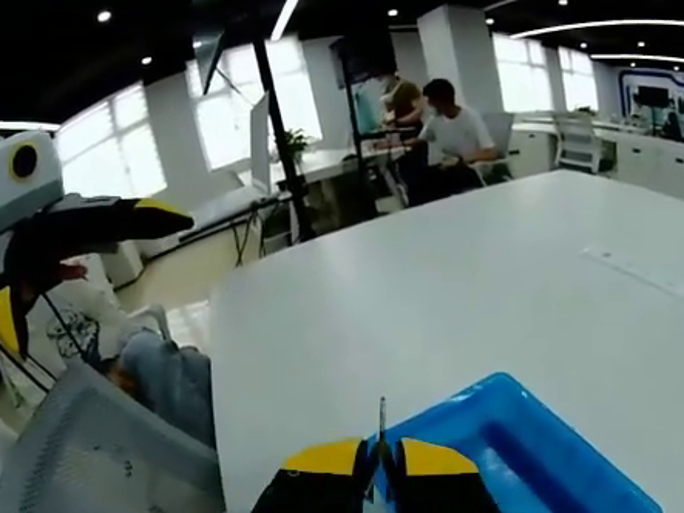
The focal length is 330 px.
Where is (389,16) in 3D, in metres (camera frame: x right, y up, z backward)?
(0.533, 3.277, -3.523)

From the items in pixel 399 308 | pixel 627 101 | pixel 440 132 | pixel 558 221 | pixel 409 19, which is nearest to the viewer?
pixel 399 308

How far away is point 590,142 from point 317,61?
11.125 feet

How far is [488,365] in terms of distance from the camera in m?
0.283

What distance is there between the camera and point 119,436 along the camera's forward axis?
184 mm

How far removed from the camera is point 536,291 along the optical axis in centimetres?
37.1

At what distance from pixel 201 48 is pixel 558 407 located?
1.076 meters

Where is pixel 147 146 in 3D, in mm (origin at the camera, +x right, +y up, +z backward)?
(-2496, 1429, -3464)

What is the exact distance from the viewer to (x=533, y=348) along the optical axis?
0.283 metres

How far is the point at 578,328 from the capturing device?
0.286m

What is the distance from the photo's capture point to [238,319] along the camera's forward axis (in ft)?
1.597

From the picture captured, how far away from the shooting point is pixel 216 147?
12.353 ft

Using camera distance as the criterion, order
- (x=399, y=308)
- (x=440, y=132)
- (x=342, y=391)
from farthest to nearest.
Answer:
(x=440, y=132), (x=399, y=308), (x=342, y=391)

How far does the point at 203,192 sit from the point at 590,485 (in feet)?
14.219

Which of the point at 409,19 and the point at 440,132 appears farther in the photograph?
the point at 409,19

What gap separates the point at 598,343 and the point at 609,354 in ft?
0.065

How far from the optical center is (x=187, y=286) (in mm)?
2756

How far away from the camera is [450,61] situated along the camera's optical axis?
3.180 m

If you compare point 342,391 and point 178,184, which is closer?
point 342,391

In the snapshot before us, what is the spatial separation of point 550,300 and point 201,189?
4.174m

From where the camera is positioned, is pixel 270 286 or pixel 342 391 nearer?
pixel 342 391

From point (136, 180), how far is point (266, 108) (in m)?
3.817

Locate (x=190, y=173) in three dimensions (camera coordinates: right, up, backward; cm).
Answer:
(-193.5, 106.5, -376.0)
